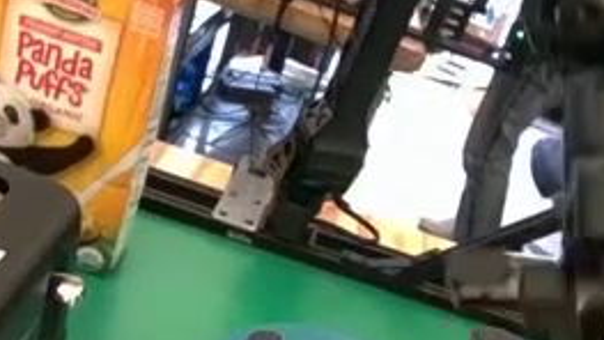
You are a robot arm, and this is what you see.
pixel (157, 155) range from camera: 95.6 centimetres.
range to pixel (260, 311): 71.7 centimetres.
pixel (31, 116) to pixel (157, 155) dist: 33.3 centimetres.
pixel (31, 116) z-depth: 62.6 centimetres.
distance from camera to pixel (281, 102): 317.5 centimetres.
